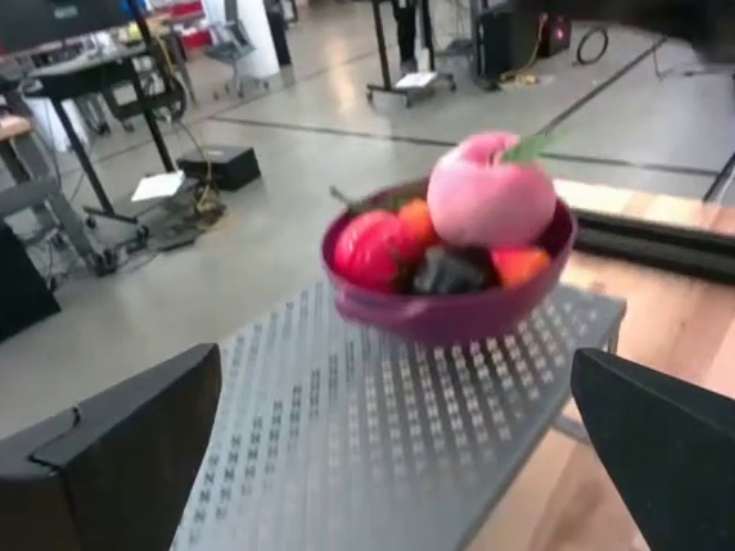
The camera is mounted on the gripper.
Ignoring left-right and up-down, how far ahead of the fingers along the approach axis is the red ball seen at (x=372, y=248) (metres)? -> 0.180 m more.
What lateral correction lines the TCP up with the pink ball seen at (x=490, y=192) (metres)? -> Roughly 0.068 m to the right for the pink ball seen at (x=490, y=192).
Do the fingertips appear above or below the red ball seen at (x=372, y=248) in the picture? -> In the picture, the fingertips are below the red ball seen at (x=372, y=248).
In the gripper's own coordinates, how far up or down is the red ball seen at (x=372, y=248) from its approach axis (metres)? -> The TCP, moving up or down in gripper coordinates to center on the red ball seen at (x=372, y=248), needs to go 0.026 m down.
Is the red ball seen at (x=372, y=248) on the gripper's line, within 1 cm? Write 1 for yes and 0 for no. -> 0
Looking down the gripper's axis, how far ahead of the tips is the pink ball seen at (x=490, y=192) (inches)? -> 7.4 in along the approach axis.
